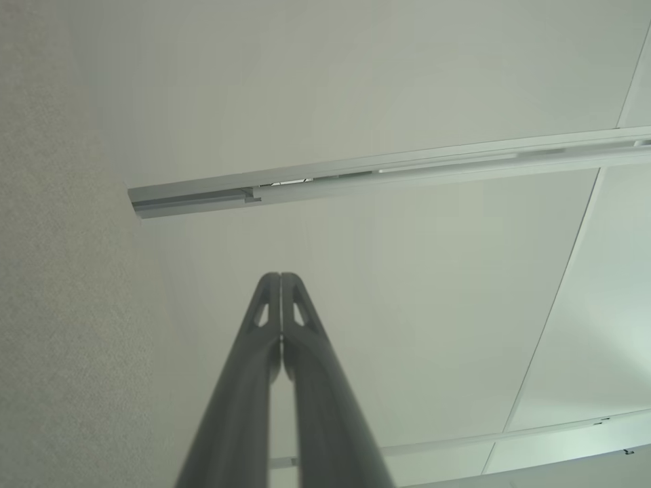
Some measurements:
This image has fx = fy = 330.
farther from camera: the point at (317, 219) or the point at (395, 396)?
the point at (395, 396)
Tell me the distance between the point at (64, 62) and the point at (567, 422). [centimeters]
178.3 cm
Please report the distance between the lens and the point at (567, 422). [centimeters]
132.3 cm
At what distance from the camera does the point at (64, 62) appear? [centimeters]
25.9 cm
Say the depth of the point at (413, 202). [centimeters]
76.8 cm
